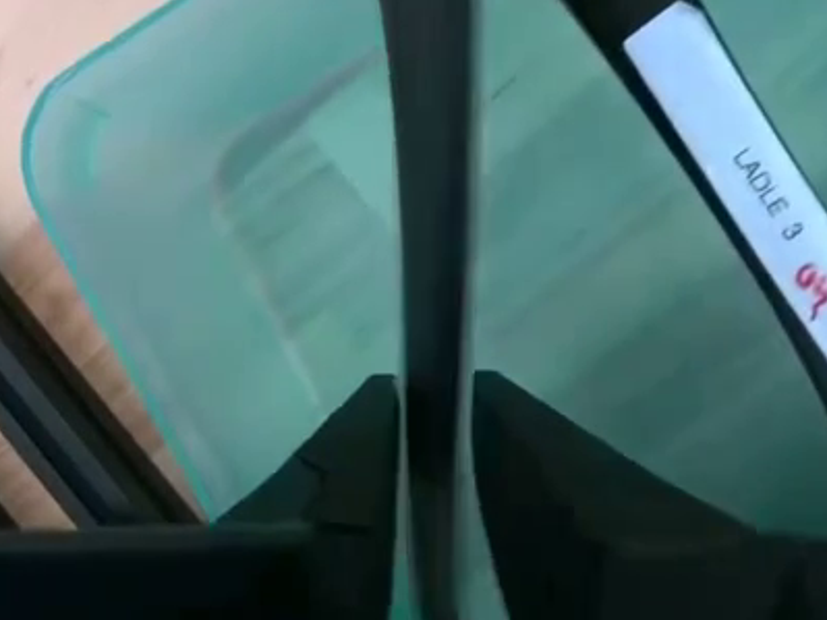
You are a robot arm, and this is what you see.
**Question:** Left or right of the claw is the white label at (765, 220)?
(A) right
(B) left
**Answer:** (A)

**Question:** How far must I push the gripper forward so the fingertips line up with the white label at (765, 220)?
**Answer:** 0.011 meters

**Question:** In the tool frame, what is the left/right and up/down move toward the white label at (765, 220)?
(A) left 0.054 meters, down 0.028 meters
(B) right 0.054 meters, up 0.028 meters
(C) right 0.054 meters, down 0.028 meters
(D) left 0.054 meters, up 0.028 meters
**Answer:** (B)

